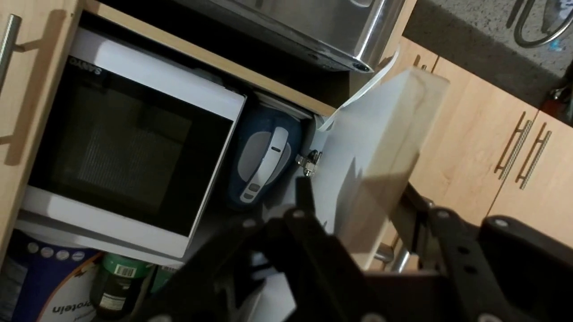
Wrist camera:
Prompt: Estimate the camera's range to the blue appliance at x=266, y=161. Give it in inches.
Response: Approx. 24.1in

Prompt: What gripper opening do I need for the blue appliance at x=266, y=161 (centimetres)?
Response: Approx. 9.7cm

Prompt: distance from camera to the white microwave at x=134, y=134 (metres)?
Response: Approx. 0.490m

